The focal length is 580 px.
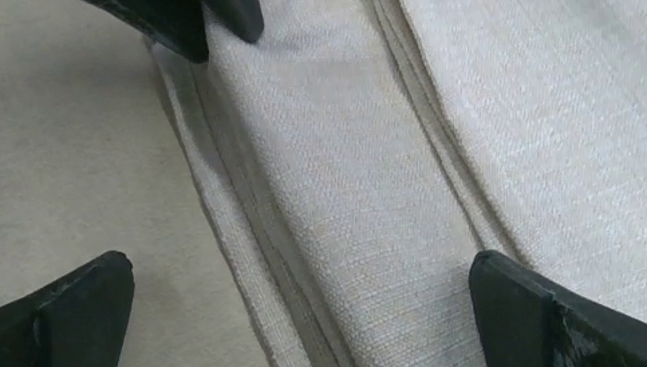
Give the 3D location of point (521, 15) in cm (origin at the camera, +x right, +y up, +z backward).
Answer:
(5.9, 5.0, -17.7)

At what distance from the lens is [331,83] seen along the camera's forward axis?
0.169 metres

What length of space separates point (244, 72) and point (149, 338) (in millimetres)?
76

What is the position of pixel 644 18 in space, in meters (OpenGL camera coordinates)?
(0.093, 0.048, -0.172)

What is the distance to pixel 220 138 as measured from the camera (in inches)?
6.73

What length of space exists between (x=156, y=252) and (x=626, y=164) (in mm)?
130

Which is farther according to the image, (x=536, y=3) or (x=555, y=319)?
(x=536, y=3)

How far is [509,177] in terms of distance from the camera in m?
0.154

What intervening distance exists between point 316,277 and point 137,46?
3.88 inches

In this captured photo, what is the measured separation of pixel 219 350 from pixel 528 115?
0.105m

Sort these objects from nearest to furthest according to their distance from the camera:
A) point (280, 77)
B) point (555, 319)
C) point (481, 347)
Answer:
point (555, 319)
point (481, 347)
point (280, 77)

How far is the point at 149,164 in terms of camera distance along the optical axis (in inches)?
6.66

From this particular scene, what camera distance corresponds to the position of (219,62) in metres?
0.164

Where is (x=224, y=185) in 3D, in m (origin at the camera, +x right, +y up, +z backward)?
(-0.028, -0.001, -0.165)

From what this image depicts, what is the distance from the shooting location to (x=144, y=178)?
0.167 m

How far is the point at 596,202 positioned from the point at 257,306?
0.307 ft

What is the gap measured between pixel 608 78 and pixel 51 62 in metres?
0.169

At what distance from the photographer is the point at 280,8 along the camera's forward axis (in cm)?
17.7

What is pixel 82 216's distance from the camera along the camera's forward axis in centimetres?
16.1

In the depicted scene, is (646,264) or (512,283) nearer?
(512,283)

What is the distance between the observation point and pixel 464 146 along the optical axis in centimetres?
15.9

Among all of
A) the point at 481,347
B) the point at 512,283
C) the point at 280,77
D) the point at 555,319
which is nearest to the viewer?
the point at 555,319

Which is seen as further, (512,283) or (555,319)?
(512,283)
